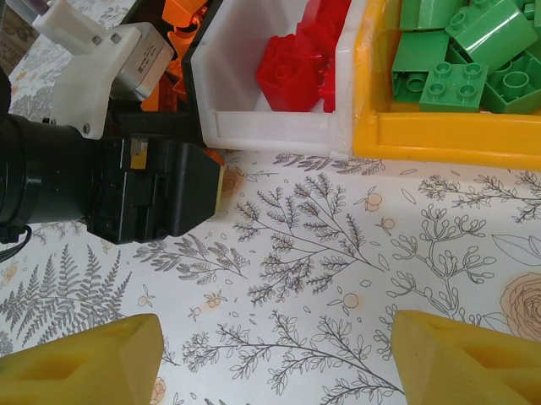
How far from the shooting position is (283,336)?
0.205 metres

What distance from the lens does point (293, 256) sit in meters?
0.227

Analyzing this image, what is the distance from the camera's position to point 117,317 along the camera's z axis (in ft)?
0.848

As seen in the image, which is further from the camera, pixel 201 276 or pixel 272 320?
pixel 201 276

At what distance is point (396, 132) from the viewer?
0.194 metres

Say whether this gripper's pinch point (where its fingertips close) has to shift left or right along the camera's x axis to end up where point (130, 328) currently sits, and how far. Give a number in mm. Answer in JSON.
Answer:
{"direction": "left", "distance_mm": 36}

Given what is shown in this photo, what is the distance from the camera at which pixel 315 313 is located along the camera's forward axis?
20.4 cm

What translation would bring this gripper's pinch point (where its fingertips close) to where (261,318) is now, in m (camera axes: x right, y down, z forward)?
(-0.009, 0.041, 0.122)

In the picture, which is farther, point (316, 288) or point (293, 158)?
point (293, 158)

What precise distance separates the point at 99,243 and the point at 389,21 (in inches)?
11.65

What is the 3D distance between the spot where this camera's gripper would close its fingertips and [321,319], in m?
0.117

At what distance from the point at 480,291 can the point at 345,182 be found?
10.6 centimetres

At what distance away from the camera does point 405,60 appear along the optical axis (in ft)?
0.728

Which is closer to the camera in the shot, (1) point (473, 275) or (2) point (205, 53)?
(1) point (473, 275)

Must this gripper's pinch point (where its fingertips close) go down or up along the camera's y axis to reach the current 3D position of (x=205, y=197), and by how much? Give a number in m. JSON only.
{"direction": "up", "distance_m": 0.039}

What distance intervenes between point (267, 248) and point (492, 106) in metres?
0.171

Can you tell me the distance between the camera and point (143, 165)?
0.194m

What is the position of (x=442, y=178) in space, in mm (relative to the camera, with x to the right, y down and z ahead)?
(110, -15, 213)

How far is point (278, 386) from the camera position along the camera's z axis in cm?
19.3

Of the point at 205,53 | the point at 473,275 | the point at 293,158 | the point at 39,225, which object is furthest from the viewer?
the point at 39,225

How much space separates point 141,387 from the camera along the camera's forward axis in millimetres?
82

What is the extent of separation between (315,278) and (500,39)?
18.4 centimetres

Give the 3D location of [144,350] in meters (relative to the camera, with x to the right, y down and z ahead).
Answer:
(-0.033, 0.038, 0.083)

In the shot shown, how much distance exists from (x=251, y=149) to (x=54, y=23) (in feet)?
0.458

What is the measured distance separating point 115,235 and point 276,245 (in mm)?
105

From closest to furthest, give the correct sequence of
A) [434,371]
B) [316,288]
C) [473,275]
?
1. [434,371]
2. [473,275]
3. [316,288]

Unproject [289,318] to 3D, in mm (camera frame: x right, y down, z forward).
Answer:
(10, 74, 209)
